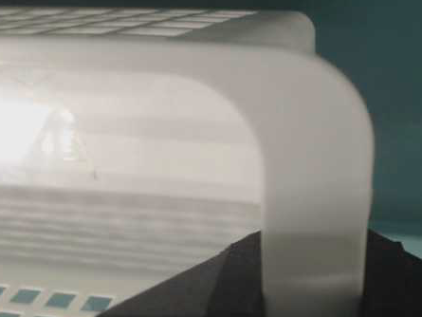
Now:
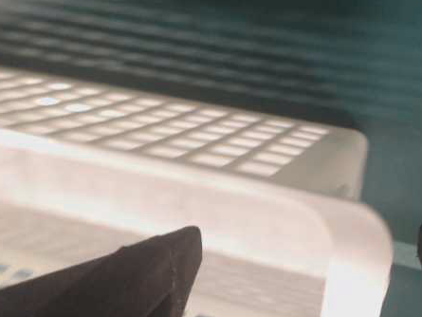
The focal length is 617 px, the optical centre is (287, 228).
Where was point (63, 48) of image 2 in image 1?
out of view
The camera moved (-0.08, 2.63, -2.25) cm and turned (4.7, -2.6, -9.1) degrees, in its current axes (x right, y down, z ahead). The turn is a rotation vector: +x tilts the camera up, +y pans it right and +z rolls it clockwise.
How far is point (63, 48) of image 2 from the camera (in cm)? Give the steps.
In image 1: out of view, so can't triangulate
Depth ≈ 29.4 cm
